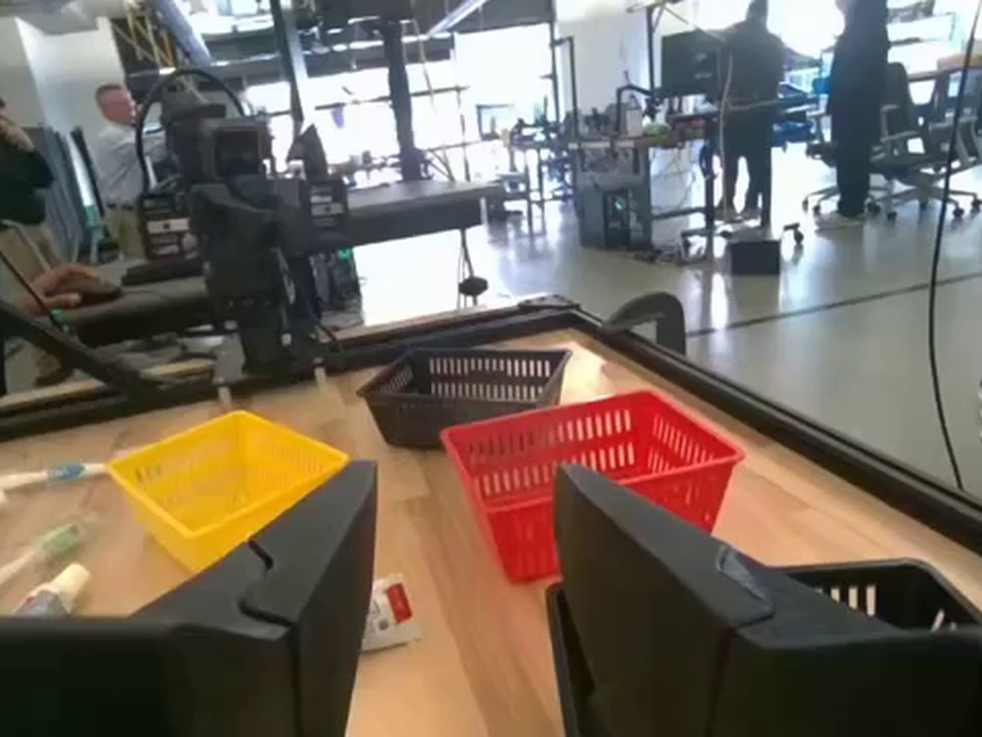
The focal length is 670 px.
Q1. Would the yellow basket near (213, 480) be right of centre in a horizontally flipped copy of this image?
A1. yes

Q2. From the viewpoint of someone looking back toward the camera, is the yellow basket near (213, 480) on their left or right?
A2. right

